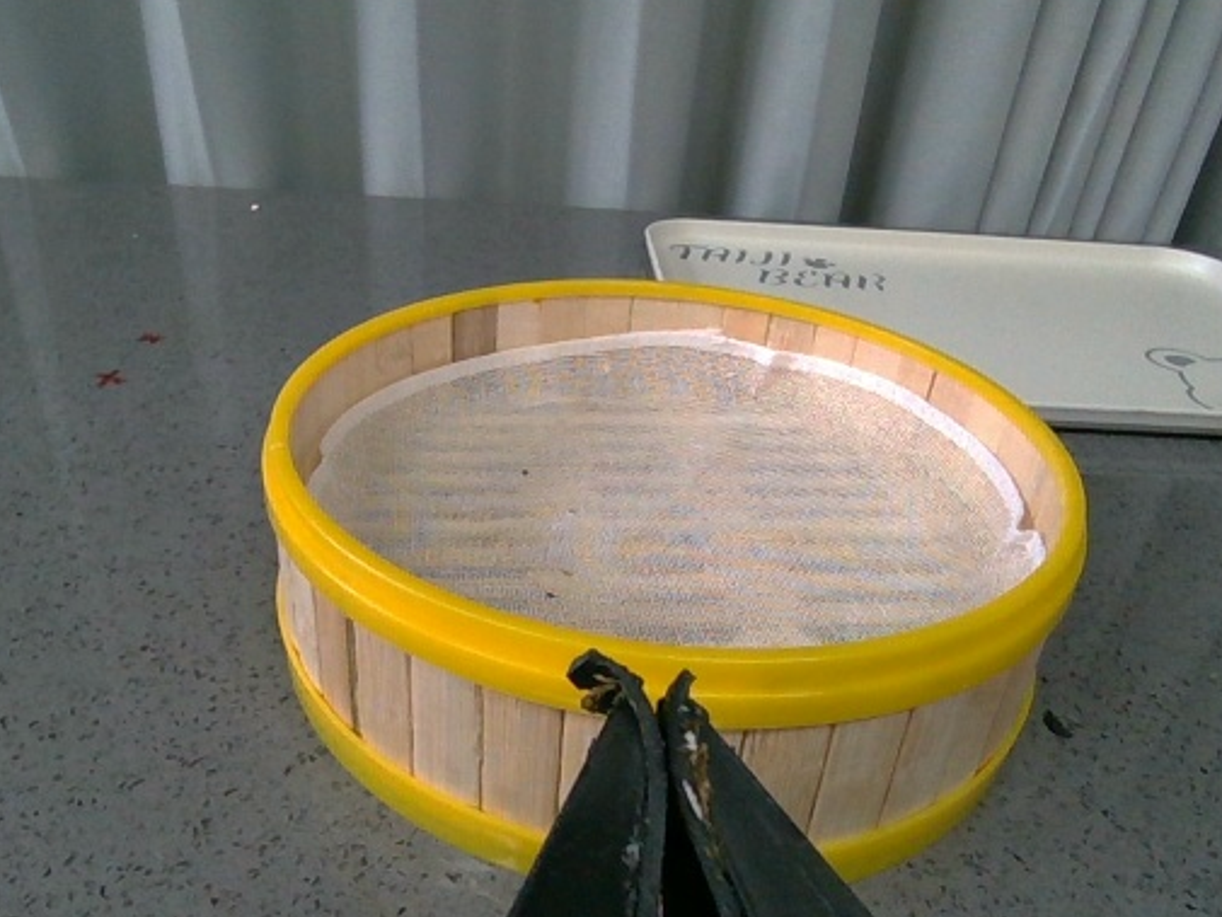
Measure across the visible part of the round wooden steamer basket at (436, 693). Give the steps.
Actual size ≈ 18.0 cm
Opposite edges: (280, 565), (1074, 588)
Size in the image = sqrt((1074 - 280)^2 + (588 - 565)^2) = 794 px
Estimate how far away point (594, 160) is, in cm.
70.3
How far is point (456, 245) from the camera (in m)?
0.64
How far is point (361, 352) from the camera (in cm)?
30.7
